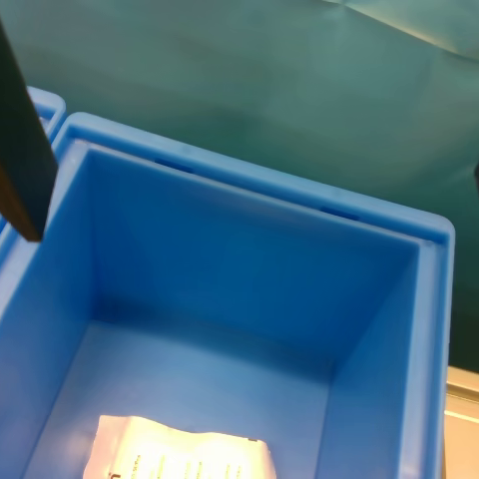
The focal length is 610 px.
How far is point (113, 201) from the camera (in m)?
0.247
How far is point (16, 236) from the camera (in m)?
0.203
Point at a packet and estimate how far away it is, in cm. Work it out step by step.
Location: (185, 451)
Endpoints: (92, 447), (267, 447)
Span in pixels = 267 - 92 = 175 px
True span ≈ 8.3 cm
Distance from the camera = focal length · true span / span in pixels = 610 · 8.3 / 175 = 28.9 cm
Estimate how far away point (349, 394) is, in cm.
27.7
